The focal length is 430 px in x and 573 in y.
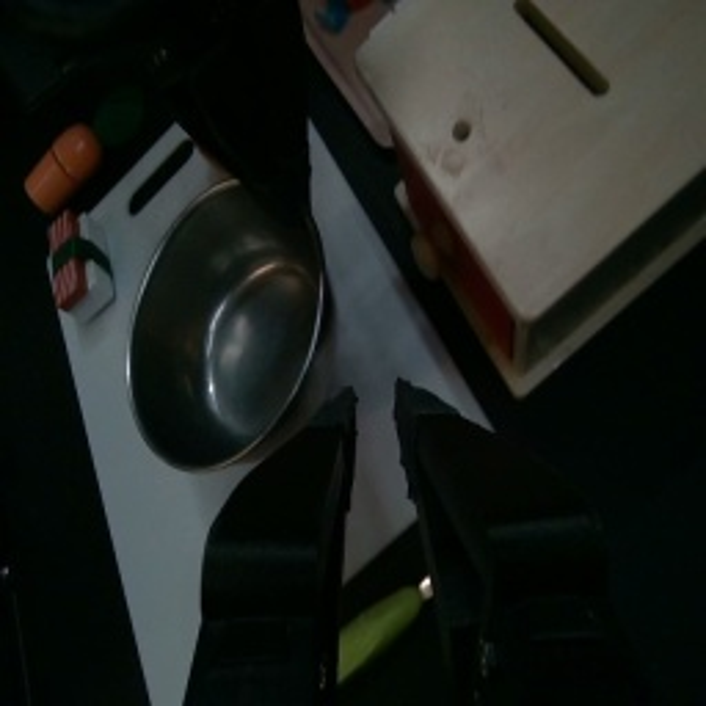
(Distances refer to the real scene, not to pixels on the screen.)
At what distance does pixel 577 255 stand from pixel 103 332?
372mm

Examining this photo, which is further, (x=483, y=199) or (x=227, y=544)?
(x=483, y=199)

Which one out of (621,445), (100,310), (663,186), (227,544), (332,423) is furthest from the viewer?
(100,310)

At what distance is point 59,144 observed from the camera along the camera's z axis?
0.410m

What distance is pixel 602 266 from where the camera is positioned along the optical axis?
16.2 centimetres

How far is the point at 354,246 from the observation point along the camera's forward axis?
317 millimetres

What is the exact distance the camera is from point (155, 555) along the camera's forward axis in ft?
1.001

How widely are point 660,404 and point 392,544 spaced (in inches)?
6.27

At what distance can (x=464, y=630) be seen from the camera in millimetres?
100

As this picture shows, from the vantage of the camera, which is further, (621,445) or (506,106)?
(621,445)

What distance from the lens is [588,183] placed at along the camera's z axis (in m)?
0.167

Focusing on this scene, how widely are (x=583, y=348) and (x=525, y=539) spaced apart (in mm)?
210

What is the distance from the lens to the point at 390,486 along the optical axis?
266mm

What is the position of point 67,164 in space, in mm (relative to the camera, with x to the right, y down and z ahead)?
(-275, -134, 409)

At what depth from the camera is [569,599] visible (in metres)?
0.071

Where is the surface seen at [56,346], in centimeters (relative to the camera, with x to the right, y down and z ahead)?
(-27.3, -0.3, 39.2)

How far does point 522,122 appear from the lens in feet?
0.592

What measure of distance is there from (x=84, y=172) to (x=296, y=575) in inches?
18.03

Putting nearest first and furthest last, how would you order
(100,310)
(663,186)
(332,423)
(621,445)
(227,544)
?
(227,544)
(332,423)
(663,186)
(621,445)
(100,310)

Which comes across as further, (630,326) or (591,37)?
(630,326)

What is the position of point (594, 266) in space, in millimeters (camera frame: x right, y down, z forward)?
(89, -24, 160)

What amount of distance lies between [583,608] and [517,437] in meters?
0.189

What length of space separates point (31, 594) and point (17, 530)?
45mm
